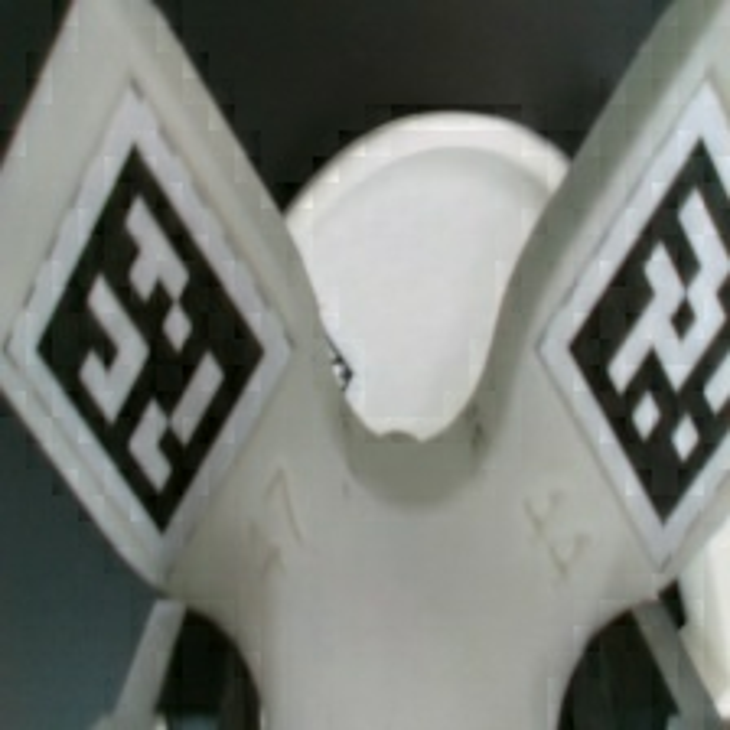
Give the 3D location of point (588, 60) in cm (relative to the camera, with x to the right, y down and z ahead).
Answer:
(8.7, -6.7, 20.7)

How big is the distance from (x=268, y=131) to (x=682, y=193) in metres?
0.160

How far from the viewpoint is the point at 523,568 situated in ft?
0.228

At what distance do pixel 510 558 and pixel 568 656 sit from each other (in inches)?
0.50

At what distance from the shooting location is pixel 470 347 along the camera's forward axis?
0.215m

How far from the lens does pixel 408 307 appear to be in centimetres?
20.9

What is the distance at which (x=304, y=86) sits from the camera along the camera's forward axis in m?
0.195

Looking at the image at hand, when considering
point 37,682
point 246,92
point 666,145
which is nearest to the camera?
point 666,145

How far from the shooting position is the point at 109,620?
0.710 feet

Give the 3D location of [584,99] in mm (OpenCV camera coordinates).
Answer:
(87, -59, 210)

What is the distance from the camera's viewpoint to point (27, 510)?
20.5 cm

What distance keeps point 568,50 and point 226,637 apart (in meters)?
0.189

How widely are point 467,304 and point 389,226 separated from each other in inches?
1.49

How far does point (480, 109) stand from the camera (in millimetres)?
204

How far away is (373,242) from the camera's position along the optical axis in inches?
7.99

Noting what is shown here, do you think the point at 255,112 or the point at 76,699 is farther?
the point at 76,699

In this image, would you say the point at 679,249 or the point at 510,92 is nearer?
the point at 679,249

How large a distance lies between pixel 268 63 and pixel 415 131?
56 mm

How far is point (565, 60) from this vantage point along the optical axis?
206mm

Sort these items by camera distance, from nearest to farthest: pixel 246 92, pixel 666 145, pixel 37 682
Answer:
pixel 666 145 < pixel 246 92 < pixel 37 682

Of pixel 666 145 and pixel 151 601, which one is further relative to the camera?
pixel 151 601

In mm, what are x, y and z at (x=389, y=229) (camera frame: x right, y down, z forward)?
(8, -29, 203)

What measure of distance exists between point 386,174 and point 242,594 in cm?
14.4
